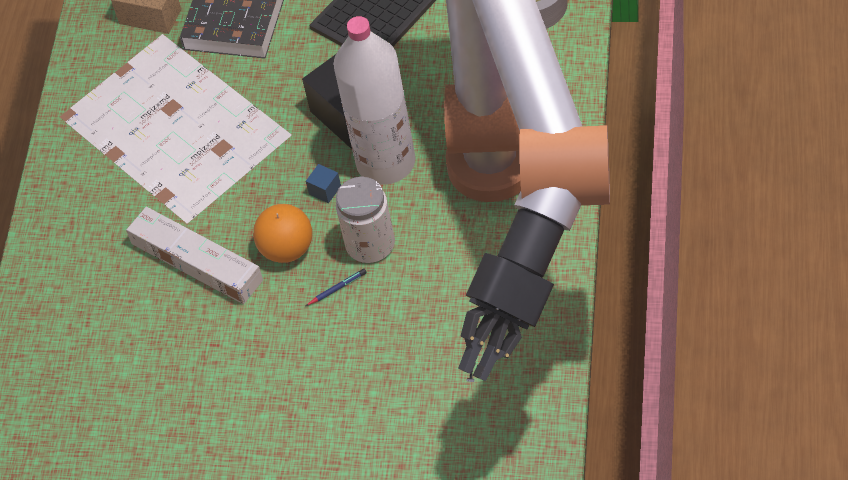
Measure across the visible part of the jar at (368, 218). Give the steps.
Physical size: about 6.9 cm
Opposite edges: (340, 224), (389, 214)
Size in the image = sqrt((389 - 340)^2 + (224 - 214)^2) = 50 px
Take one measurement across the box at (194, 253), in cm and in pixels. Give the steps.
Physical size: about 5.7 cm
Opposite edges: (184, 272), (203, 237)
Size in the image = sqrt((203 - 184)^2 + (272 - 237)^2) = 40 px
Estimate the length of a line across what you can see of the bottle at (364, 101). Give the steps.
Physical size: about 8.5 cm
Opposite edges: (343, 106), (403, 94)
Size in the image = sqrt((403 - 343)^2 + (106 - 94)^2) = 61 px
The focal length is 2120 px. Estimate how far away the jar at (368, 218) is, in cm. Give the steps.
Distance = focal length * physical size / size in the image = 2120 * 6.9 / 50 = 292.6 cm
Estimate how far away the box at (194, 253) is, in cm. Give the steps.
Distance = focal length * physical size / size in the image = 2120 * 5.7 / 40 = 302.1 cm
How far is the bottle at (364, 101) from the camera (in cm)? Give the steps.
Distance = focal length * physical size / size in the image = 2120 * 8.5 / 61 = 295.4 cm
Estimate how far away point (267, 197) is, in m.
3.087
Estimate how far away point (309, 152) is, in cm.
312.4
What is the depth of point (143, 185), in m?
3.122
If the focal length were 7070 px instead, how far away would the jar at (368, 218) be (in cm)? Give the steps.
Distance = focal length * physical size / size in the image = 7070 * 6.9 / 50 = 975.7 cm
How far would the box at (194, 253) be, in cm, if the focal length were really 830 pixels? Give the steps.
Distance = focal length * physical size / size in the image = 830 * 5.7 / 40 = 118.3 cm
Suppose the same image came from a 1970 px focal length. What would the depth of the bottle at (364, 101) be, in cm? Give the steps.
Distance = focal length * physical size / size in the image = 1970 * 8.5 / 61 = 274.5 cm
